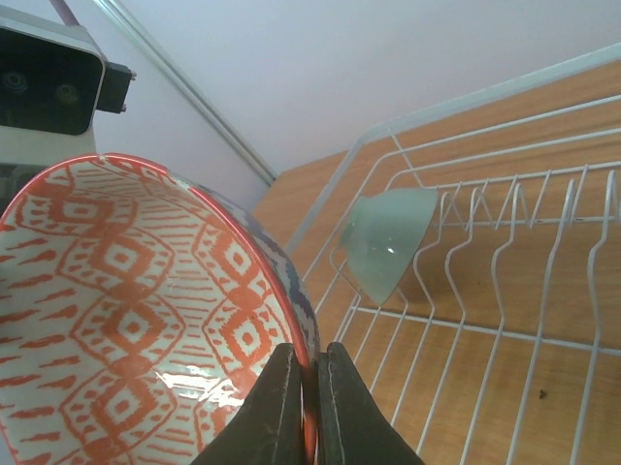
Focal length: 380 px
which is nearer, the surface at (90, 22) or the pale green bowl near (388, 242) pale green bowl near (388, 242)
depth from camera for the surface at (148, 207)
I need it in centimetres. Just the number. 13.0
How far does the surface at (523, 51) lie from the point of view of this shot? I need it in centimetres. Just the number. 47.2
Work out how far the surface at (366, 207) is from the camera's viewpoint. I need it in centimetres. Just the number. 34.4
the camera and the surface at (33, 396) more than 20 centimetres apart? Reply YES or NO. NO
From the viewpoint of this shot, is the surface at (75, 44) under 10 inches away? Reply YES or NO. YES
